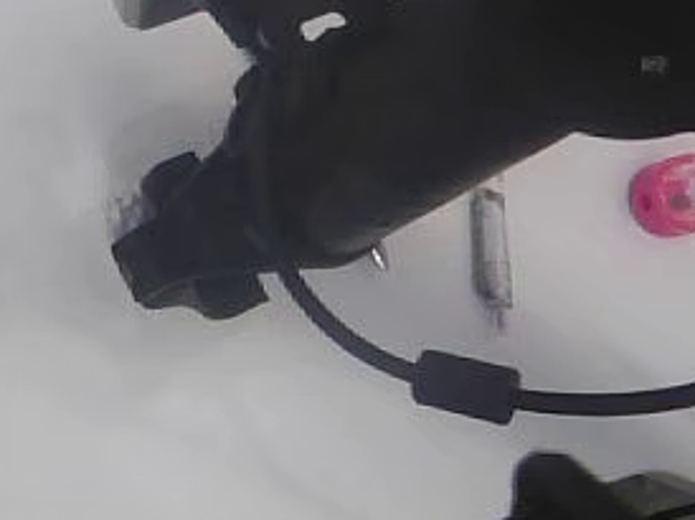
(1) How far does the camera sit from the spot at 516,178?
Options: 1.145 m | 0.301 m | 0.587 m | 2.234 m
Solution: 0.587 m
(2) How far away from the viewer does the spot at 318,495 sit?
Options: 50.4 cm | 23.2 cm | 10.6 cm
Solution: 50.4 cm
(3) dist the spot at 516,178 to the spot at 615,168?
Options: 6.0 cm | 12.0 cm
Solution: 6.0 cm
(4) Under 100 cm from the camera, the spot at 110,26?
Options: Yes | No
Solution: Yes
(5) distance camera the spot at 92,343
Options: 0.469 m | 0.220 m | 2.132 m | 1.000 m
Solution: 0.469 m
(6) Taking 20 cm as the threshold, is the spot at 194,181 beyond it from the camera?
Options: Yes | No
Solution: Yes
